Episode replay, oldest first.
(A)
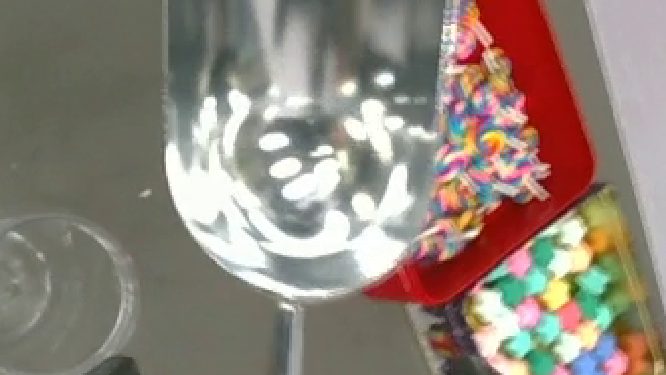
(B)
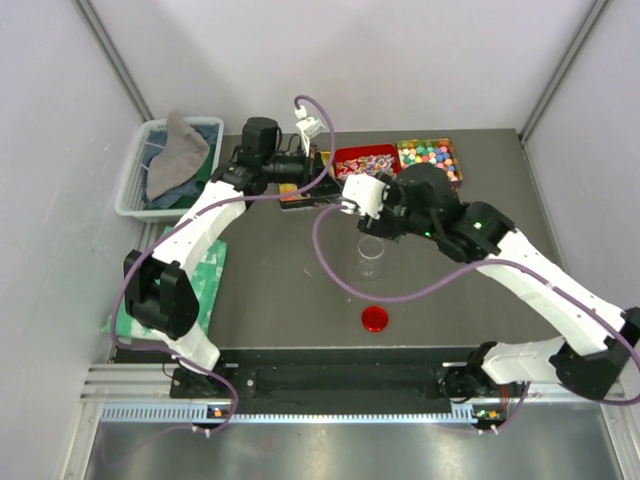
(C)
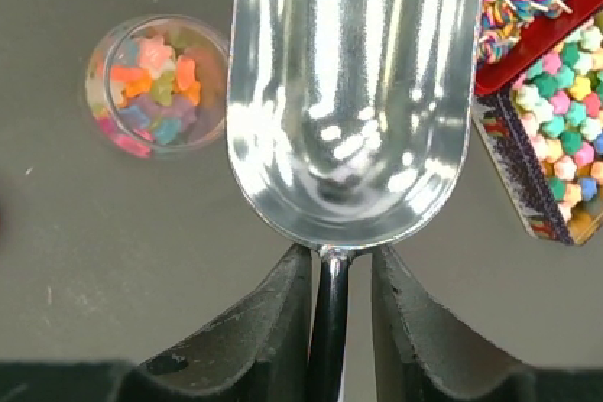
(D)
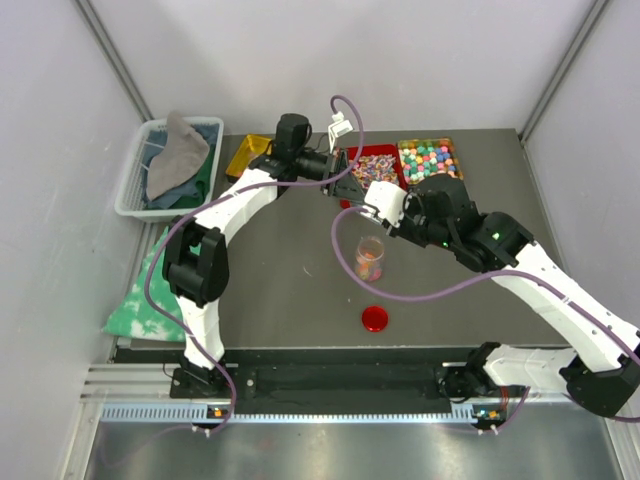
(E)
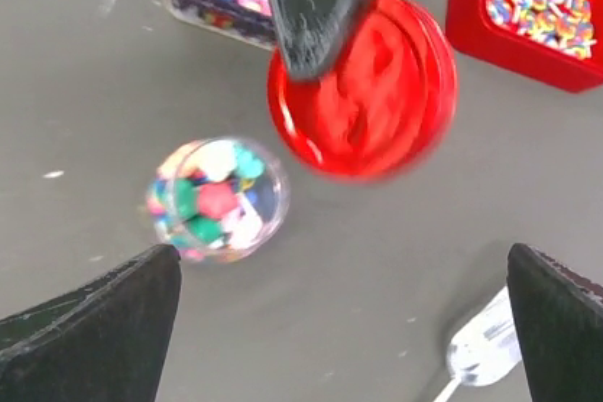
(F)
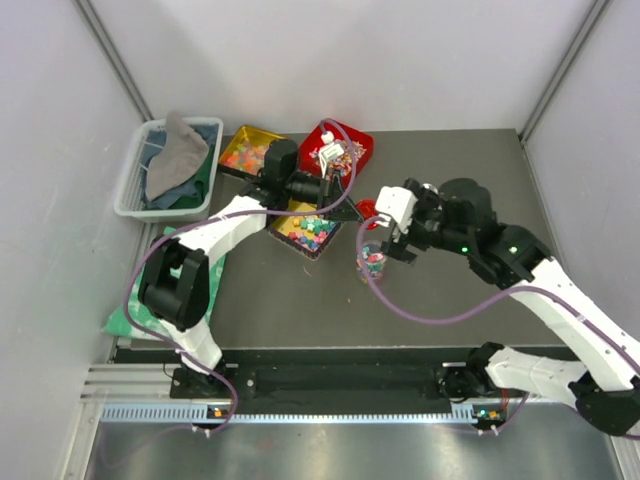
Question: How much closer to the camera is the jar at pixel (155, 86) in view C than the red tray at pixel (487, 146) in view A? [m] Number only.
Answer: 0.181

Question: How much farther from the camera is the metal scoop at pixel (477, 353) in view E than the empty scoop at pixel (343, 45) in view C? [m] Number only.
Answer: 0.329

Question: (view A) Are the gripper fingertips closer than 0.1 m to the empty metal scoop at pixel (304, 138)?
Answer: yes

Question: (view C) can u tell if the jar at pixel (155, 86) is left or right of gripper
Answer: left

